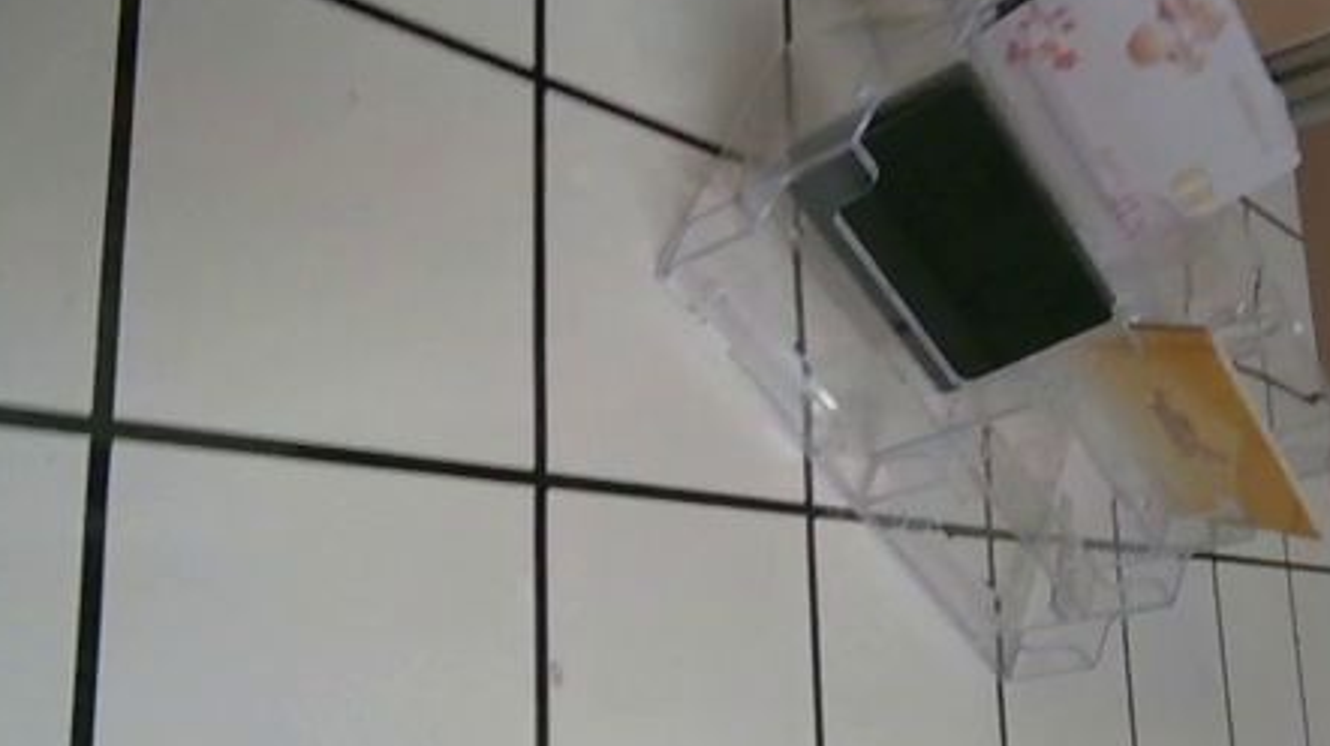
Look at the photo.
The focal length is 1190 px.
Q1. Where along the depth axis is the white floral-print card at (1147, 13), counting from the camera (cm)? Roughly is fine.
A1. 30 cm

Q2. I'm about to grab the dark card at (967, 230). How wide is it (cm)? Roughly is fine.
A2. 5 cm

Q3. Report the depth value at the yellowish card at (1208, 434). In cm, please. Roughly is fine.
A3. 35 cm

